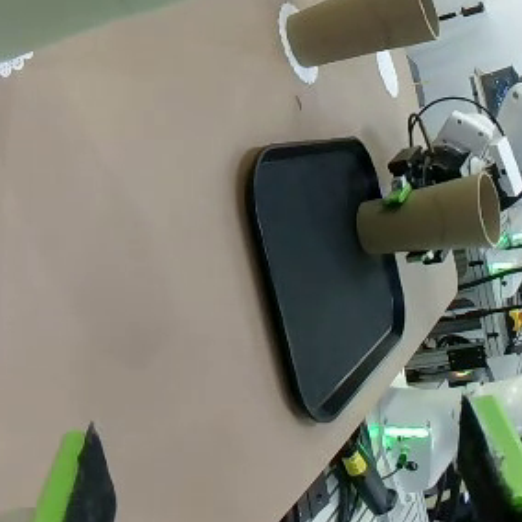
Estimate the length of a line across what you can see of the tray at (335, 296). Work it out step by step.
Real size ≈ 26.5 cm
Edge pixels: (301, 144), (356, 390)
Size in pixels = √((356 - 301)² + (390 - 144)²) = 252 px
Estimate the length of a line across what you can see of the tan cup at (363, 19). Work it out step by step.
Real size ≈ 16.4 cm
Edge pixels: (289, 42), (430, 0)
Size in pixels = √((430 - 289)² + (42 - 0)²) = 147 px
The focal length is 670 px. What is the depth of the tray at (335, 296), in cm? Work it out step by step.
Depth = focal length · real size / size in pixels = 670 · 26.5 / 252 = 70.5 cm
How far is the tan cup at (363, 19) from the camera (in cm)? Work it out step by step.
Depth = focal length · real size / size in pixels = 670 · 16.4 / 147 = 74.7 cm
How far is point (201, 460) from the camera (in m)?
0.434
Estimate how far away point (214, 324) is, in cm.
48.9
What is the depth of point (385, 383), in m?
0.782
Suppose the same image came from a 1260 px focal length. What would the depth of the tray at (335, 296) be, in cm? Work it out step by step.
Depth = focal length · real size / size in pixels = 1260 · 26.5 / 252 = 132.5 cm
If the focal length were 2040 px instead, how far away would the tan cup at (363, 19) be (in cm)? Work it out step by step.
Depth = focal length · real size / size in pixels = 2040 · 16.4 / 147 = 227.6 cm
